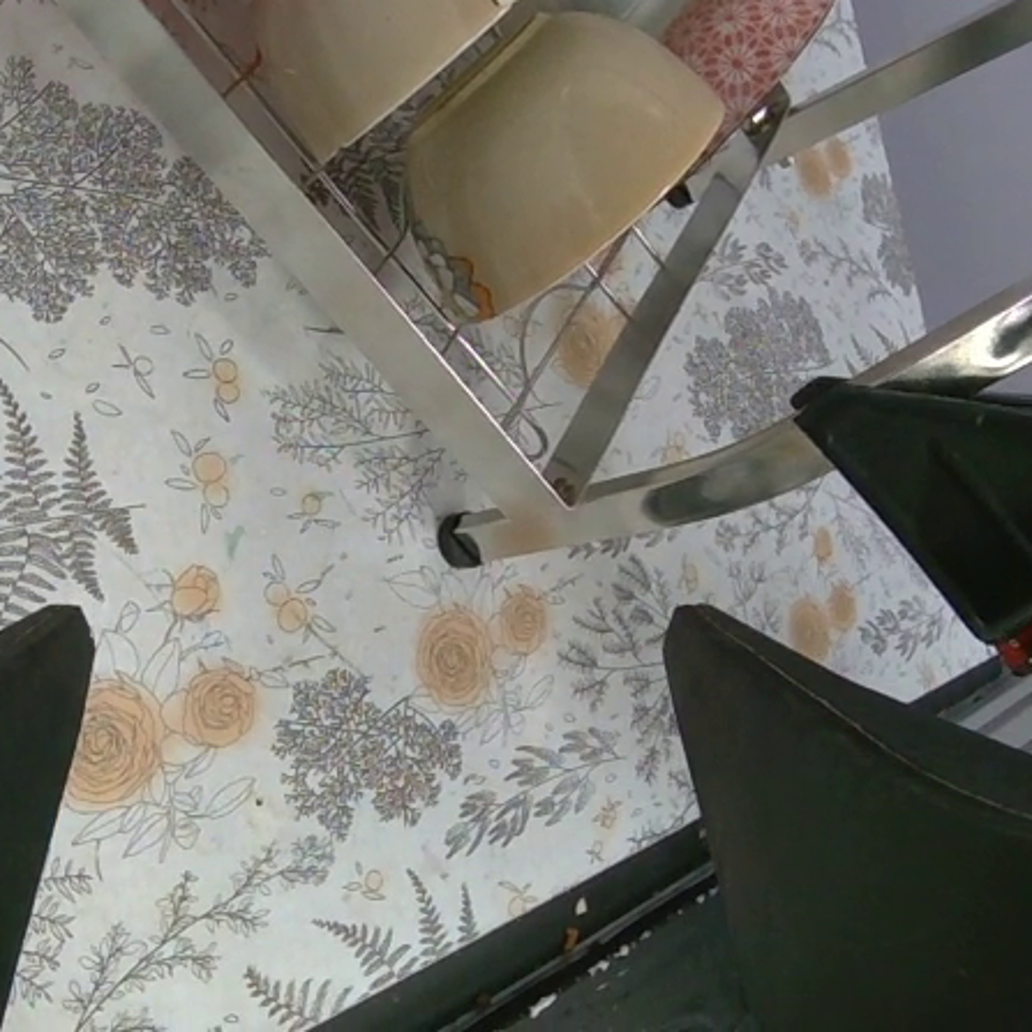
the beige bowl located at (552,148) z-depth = 30.0 cm.
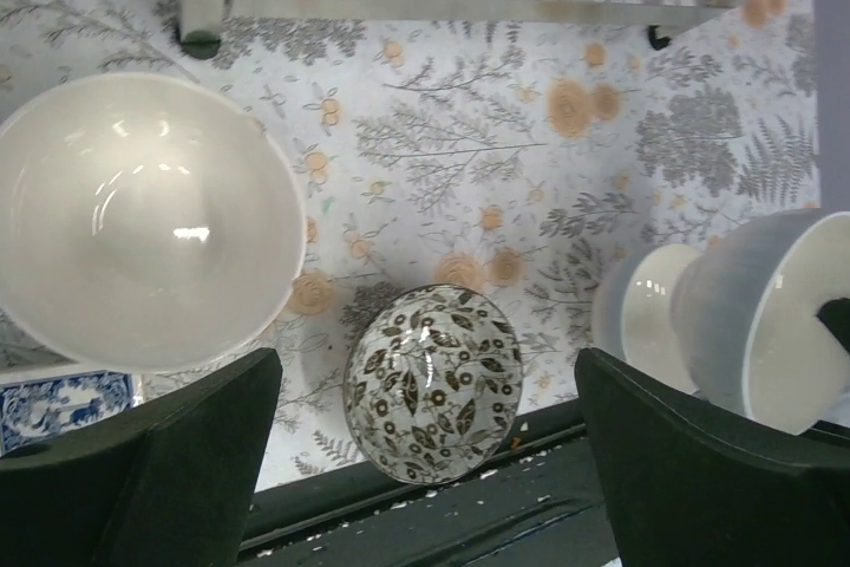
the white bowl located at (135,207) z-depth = 23.9 cm.
